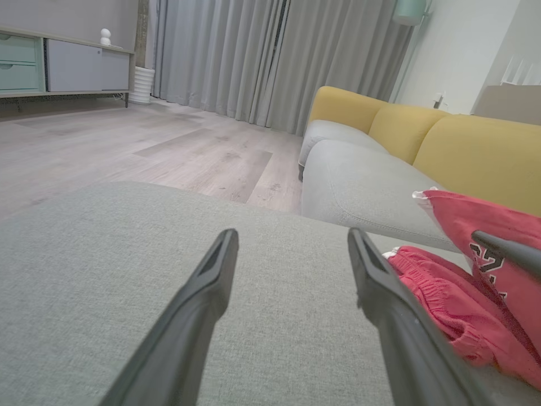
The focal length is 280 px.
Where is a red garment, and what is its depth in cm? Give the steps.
Position in the image: (492, 308)
Edge pixels: (471, 362), (533, 216)
Span in pixels = sqrt((533 - 471)^2 + (362 - 216)^2) = 159 px
Actual span: about 13.9 cm
Depth = focal length * actual span / span in pixels = 280 * 13.9 / 159 = 24.5 cm
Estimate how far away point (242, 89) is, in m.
3.405
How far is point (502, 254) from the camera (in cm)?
24.0
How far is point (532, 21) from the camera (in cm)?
148.0
